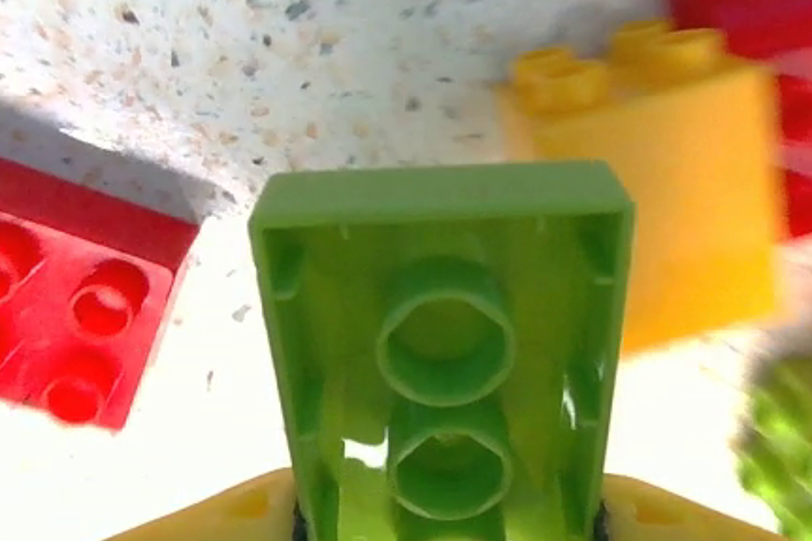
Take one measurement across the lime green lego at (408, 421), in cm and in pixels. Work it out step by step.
Actual size ≈ 3.1 cm
Edges: (285, 426), (609, 413)
Apparent size = √((609 − 285)² + (426 − 413)²) = 324 px
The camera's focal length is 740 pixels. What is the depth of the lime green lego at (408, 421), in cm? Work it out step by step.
Distance from the camera = focal length × actual size ÷ apparent size = 740 × 3.1 ÷ 324 = 7.1 cm
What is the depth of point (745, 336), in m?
0.147
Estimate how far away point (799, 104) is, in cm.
10.8
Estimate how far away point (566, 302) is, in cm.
7.6
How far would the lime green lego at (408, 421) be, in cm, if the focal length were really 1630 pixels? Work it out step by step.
Distance from the camera = focal length × actual size ÷ apparent size = 1630 × 3.1 ÷ 324 = 15.6 cm
